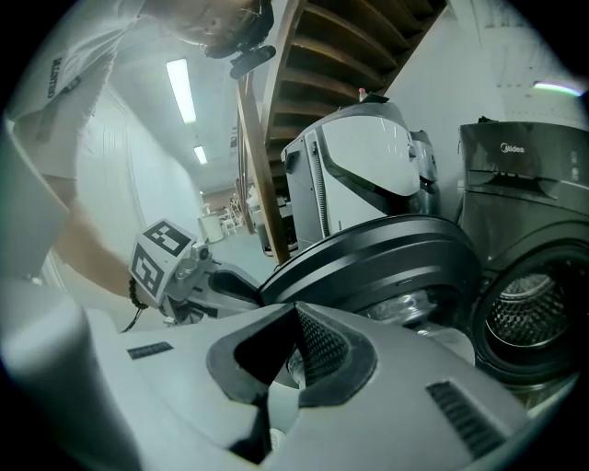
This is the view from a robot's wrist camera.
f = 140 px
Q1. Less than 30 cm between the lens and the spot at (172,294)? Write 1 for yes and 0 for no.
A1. 1

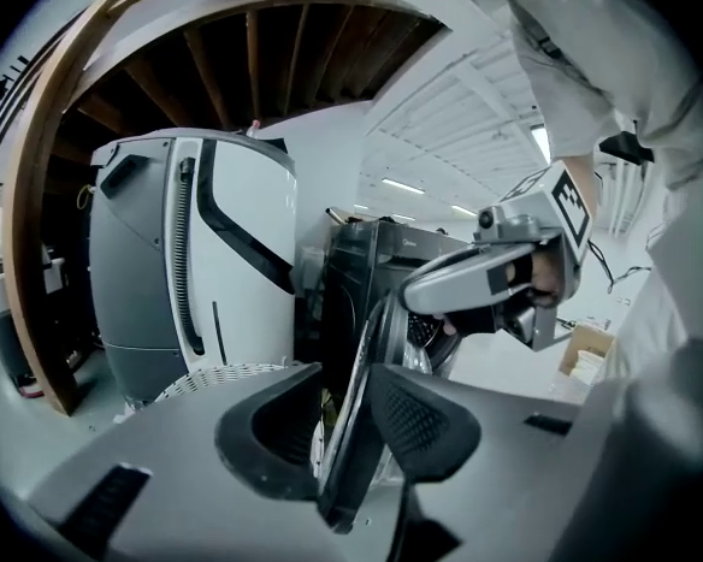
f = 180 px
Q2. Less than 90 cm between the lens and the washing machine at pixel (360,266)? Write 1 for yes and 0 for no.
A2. 1

